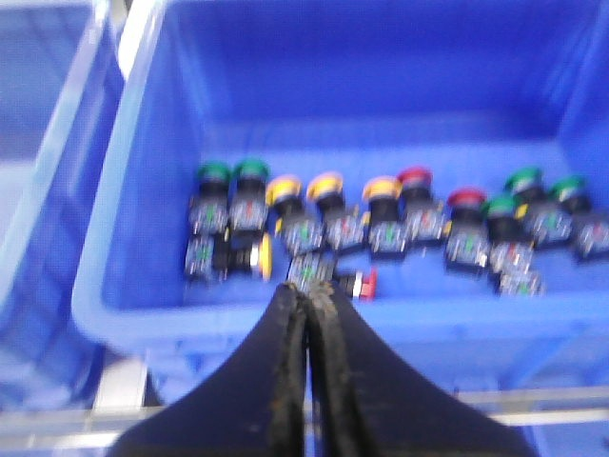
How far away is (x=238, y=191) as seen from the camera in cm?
46.2

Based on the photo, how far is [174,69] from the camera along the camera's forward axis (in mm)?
432

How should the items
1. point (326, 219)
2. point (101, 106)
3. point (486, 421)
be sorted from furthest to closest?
point (326, 219)
point (101, 106)
point (486, 421)

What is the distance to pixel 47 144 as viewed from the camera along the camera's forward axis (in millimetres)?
321

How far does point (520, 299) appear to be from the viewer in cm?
25.1

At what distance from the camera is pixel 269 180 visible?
50.3 centimetres

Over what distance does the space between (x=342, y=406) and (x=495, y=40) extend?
477 mm

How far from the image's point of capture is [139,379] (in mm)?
369

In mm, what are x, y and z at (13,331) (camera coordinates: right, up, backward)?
(-173, -74, -279)

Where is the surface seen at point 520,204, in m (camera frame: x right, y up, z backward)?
(0.206, 0.003, -0.449)

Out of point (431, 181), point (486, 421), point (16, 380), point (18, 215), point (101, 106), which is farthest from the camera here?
point (431, 181)

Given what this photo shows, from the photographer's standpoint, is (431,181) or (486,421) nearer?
(486,421)

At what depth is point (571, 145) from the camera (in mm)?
497

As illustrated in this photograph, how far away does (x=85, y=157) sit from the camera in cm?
34.2

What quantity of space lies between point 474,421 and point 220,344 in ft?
0.711

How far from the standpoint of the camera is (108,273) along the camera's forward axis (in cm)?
26.9

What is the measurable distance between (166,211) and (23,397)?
0.547 feet

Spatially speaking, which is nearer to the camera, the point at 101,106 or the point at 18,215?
the point at 18,215

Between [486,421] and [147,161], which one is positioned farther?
[147,161]

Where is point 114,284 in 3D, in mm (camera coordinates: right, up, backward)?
(-113, -45, -277)

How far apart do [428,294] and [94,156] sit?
0.304m

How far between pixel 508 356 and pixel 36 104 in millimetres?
514

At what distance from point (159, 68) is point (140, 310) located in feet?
0.651
